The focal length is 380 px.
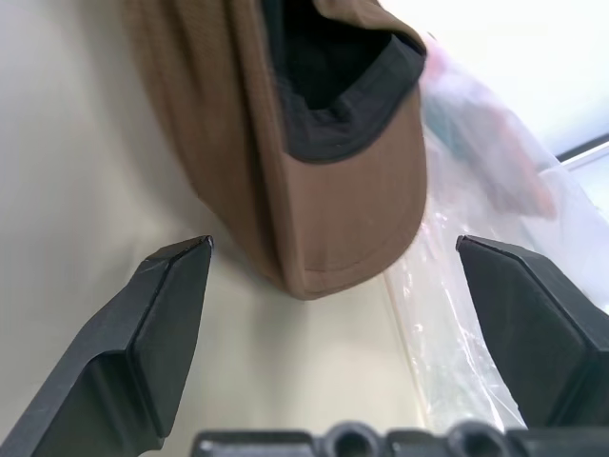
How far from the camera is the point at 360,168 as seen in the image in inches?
7.06

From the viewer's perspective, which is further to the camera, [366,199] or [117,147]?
[366,199]

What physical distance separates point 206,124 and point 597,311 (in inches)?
3.95

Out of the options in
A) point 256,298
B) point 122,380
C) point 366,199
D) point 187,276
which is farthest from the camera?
point 366,199

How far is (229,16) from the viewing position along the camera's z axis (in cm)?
9.1

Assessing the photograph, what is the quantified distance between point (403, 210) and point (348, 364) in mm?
93

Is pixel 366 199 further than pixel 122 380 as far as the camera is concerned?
Yes

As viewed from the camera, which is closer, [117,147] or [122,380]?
[122,380]

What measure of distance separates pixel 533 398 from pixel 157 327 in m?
0.072

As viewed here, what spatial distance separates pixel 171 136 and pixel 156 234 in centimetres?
2.9

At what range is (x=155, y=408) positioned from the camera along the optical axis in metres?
0.066

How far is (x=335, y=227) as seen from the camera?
0.161m

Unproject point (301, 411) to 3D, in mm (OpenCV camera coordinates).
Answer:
(-1, 58, 118)

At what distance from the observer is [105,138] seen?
3.91 inches

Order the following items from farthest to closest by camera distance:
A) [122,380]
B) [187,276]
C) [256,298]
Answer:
[256,298] > [187,276] > [122,380]

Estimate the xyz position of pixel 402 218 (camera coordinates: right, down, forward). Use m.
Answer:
(0.053, -0.006, 0.201)

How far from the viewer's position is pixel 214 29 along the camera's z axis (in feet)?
0.309

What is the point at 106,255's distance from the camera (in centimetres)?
8.9

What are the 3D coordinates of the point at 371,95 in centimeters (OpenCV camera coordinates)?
(3.3, -6.5, 18.1)

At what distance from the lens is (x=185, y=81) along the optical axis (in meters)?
0.103

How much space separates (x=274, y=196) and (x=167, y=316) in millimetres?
55

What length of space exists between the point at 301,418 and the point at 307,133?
107 millimetres

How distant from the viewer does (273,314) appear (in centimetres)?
12.5
